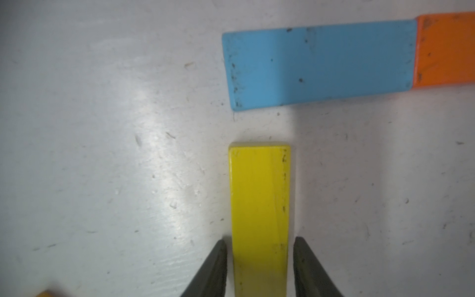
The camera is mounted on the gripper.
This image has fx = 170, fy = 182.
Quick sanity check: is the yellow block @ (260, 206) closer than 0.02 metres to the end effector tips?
No.
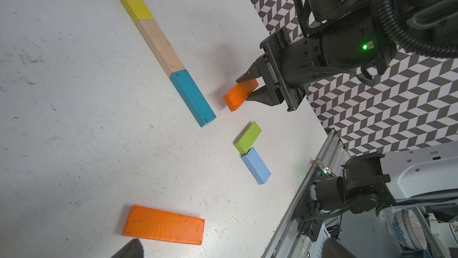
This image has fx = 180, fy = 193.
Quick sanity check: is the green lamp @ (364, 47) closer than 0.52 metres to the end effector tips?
Yes.
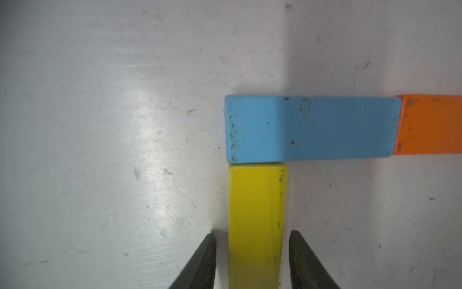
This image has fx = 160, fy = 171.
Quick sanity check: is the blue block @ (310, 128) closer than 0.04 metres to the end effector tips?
No.
